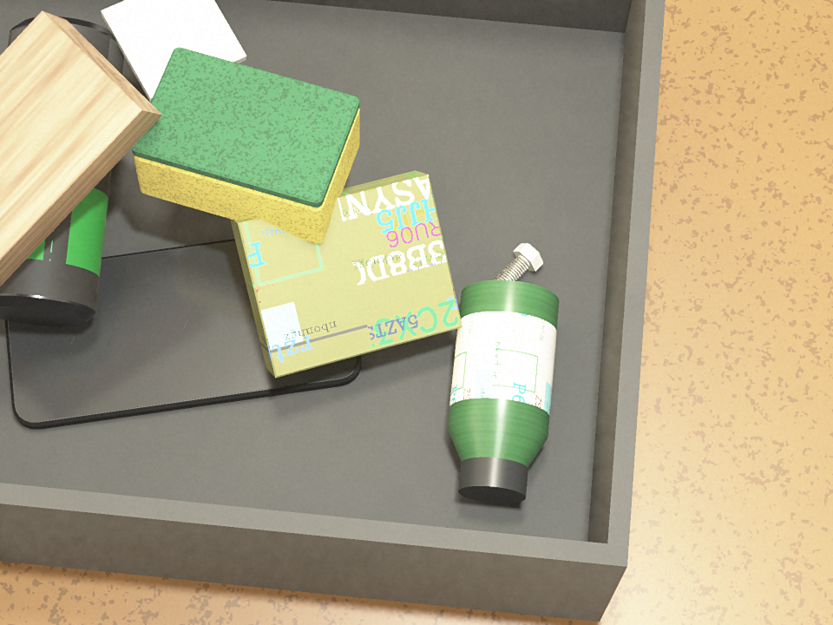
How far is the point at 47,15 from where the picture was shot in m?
0.782

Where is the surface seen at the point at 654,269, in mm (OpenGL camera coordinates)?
(113, 20, -911)

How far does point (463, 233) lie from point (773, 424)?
6.69 inches

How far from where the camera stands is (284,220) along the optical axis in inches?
32.61

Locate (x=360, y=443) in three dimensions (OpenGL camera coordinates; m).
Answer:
(-0.026, -0.060, -0.879)

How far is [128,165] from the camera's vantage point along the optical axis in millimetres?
925

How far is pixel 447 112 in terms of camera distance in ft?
3.065

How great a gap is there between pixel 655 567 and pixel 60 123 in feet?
1.073

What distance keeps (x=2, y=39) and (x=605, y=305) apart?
0.324 meters

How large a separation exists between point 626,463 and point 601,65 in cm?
26.0

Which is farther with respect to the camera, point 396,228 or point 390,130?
point 390,130

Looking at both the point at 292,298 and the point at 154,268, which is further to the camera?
the point at 154,268

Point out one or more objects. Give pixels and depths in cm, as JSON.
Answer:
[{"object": "phone", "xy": [154, 345], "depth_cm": 88.6}, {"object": "bottle", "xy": [501, 386], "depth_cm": 84.1}]

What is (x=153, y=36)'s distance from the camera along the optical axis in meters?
0.877

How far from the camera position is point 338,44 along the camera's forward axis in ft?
3.105

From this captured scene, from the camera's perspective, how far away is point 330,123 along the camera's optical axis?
0.822 m

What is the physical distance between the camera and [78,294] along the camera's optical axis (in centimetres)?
85.0

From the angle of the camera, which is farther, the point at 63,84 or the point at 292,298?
the point at 292,298
